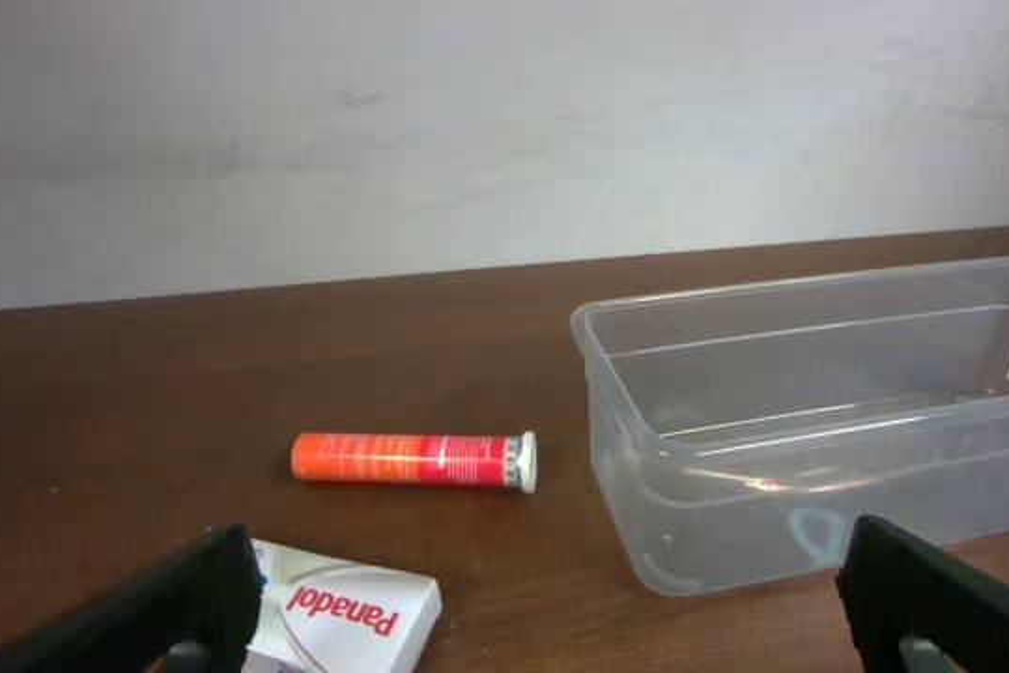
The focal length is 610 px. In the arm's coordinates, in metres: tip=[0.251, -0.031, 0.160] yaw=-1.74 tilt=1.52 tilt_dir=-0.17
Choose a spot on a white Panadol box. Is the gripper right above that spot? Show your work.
White Panadol box: at (341, 608)
Where the gripper would land: below the picture
Error right in the picture ≈ -0.090 m
Error up in the picture ≈ 0.098 m
Picture right, in the arm's axes = (cos(yaw), sin(yaw)) = (cos(-1.74), sin(-1.74)) = (-0.168, -0.986)
Picture up, in the arm's axes = (-sin(yaw), cos(yaw)) = (0.986, -0.168)
Move = error right × picture right + error up × picture up = -0.090 × (-0.168, -0.986) + 0.098 × (0.986, -0.168) = (0.112, 0.072) m
New position = tip + move = (0.251, -0.031) + (0.112, 0.072) = (0.363, 0.041) m
Length of the move = √(0.112² + 0.072²) = 0.133 m
Lined up (within 0.02 m)? 0.133 ≥ 0.02, so no
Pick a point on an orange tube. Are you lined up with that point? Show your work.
Orange tube: at (415, 458)
Where the gripper would land: below the picture
Error right in the picture ≈ -0.080 m
Error up in the picture ≈ 0.198 m
Picture right, in the arm's axes = (cos(yaw), sin(yaw)) = (cos(-1.74), sin(-1.74)) = (-0.168, -0.986)
Picture up, in the arm's axes = (-sin(yaw), cos(yaw)) = (0.986, -0.168)
Move = error right × picture right + error up × picture up = -0.080 × (-0.168, -0.986) + 0.198 × (0.986, -0.168) = (0.209, 0.046) m
New position = tip + move = (0.251, -0.031) + (0.209, 0.046) = (0.460, 0.015) m
Length of the move = √(0.209² + 0.046²) = 0.214 m
Lined up (within 0.02 m)? 0.214 ≥ 0.02, so no
